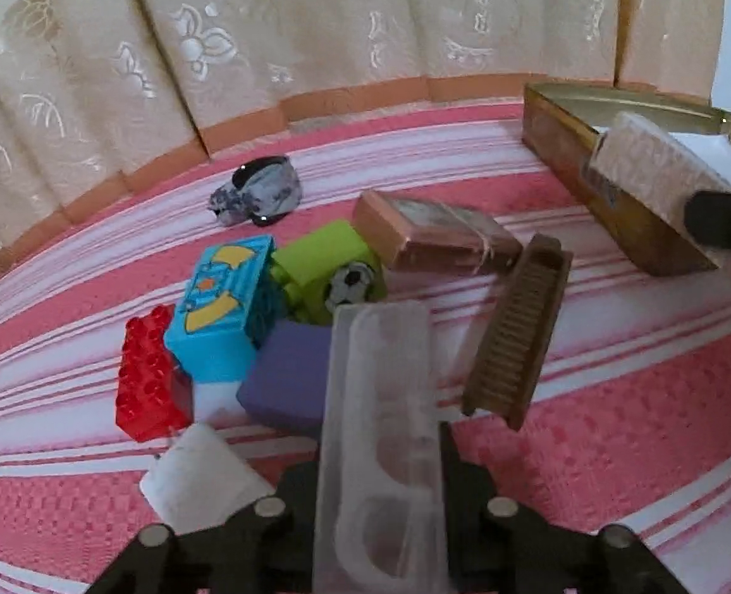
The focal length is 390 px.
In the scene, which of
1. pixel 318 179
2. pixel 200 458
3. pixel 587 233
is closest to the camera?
pixel 200 458

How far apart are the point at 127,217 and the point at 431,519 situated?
38.9 centimetres

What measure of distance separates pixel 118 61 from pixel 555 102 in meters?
0.381

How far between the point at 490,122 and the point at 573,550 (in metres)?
0.369

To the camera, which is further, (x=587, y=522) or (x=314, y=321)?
(x=314, y=321)

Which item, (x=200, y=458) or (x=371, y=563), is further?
(x=200, y=458)

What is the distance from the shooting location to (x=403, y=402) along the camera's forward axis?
84 mm

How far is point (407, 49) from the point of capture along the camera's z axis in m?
0.339

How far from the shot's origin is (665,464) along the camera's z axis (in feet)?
0.324

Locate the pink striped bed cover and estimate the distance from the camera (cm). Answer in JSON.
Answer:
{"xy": [618, 410], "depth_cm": 11.9}

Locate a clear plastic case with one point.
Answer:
(378, 448)

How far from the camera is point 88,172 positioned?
1.113 ft

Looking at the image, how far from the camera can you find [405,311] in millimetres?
102

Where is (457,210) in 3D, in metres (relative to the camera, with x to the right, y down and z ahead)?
(0.044, -0.042, 0.179)

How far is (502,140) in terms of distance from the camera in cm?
30.4

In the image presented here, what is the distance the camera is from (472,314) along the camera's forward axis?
0.167 meters

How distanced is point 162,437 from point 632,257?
0.252 metres

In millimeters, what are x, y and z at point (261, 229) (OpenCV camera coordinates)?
(-70, -46, 251)

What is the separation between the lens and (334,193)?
0.270 metres
